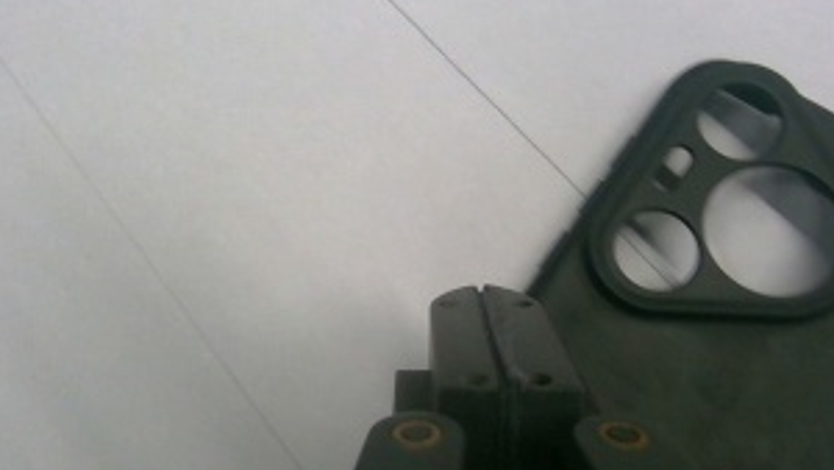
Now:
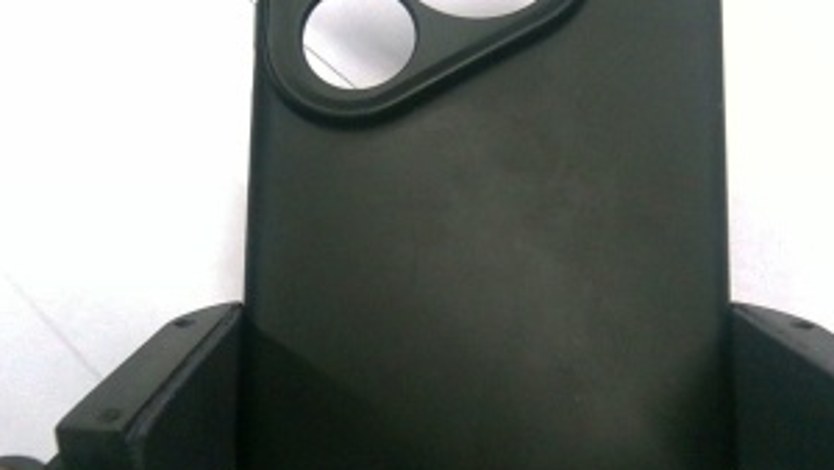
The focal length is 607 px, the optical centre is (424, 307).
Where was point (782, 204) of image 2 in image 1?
out of view
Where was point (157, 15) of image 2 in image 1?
[421, 138]
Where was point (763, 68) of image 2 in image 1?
out of view
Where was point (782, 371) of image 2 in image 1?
on the gripper
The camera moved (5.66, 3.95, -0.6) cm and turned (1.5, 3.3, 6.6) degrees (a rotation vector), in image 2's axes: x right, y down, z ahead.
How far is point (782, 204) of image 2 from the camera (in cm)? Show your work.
Same point in image 1: out of view, so can't triangulate
Depth ≈ 13.9 cm
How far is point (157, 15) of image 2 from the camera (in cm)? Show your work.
Same point in image 1: (421, 138)
Lens distortion: small
With the camera's turn undone = (421, 138) rotated by (-1.5, -3.3, -6.6) degrees = (368, 158)
Shift in x = 368 − 157 = 211 px
Pixels from centre = 368 − 424 = -56 px
Depth = (focal length × move right − pixels from centre × move ahead) ÷ shift = (607 × 5.66 − (-56) × (-0.6)) ÷ 211 = (3435.62 − 33.6) ÷ 211 = 3402.02 ÷ 211 = 16.1 cm
